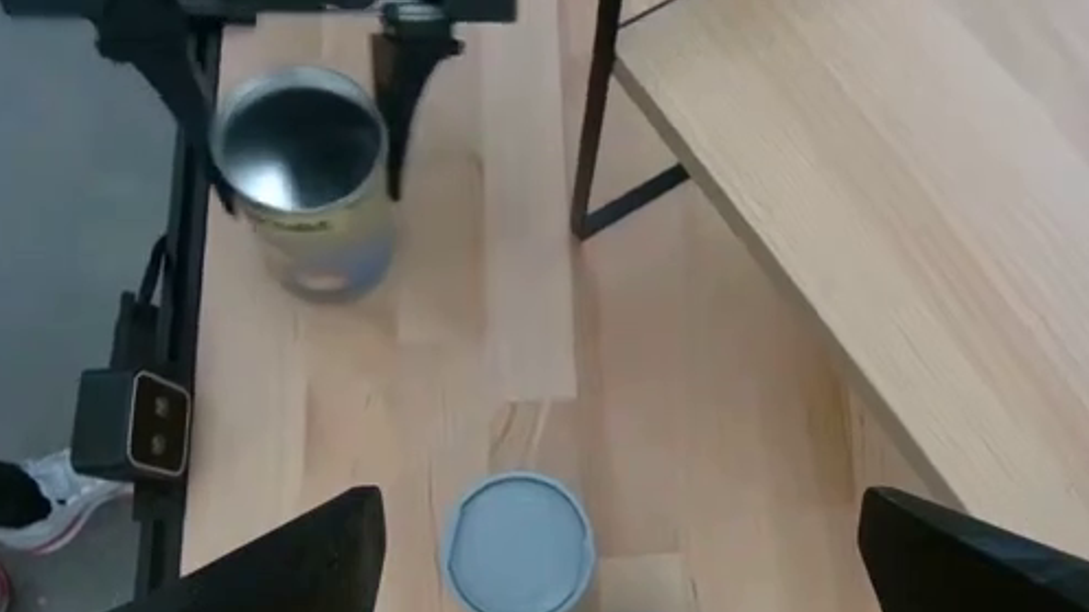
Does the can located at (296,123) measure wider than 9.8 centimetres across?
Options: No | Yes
No
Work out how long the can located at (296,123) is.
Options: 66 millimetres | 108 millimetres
108 millimetres
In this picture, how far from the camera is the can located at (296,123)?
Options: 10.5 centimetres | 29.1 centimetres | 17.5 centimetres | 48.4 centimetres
29.1 centimetres
